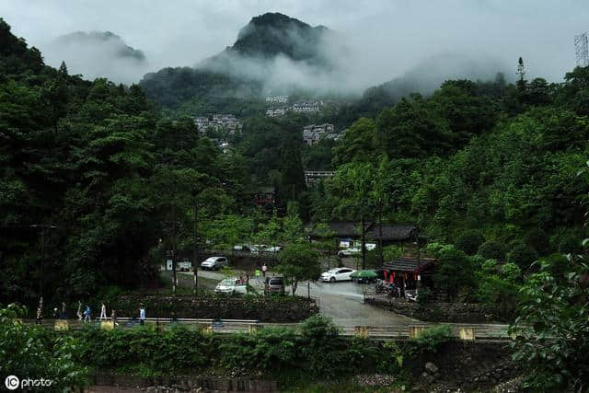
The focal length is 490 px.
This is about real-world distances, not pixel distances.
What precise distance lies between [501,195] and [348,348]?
1886 cm

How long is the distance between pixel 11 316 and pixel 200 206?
102ft

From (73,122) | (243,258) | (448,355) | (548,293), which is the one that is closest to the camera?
(548,293)

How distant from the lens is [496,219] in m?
34.0

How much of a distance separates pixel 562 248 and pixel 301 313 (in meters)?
13.7

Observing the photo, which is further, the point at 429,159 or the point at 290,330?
the point at 429,159

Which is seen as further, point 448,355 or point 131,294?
point 131,294

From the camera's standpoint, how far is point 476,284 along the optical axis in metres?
25.4

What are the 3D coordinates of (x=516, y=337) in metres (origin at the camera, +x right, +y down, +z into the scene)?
(2.39, 1.52, 5.23)

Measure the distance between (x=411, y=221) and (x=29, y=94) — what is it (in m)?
31.7

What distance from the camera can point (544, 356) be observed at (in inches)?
190

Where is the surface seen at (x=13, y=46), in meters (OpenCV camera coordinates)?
(-33.34, -17.79, 57.53)

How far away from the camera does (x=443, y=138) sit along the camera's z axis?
50.9 meters

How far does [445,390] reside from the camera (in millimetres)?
19234

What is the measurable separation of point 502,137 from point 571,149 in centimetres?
1000

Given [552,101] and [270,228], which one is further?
[552,101]

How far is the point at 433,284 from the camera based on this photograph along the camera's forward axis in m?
26.9

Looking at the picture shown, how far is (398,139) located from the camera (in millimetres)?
50062

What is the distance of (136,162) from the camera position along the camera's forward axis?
3091cm

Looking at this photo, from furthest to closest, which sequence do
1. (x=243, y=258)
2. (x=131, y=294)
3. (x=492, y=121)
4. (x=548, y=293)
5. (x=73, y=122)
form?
(x=492, y=121) → (x=243, y=258) → (x=73, y=122) → (x=131, y=294) → (x=548, y=293)

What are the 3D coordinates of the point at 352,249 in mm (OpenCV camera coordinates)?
(5165, 4718, 42875)

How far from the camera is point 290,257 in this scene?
26.0m

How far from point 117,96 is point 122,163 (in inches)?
1007
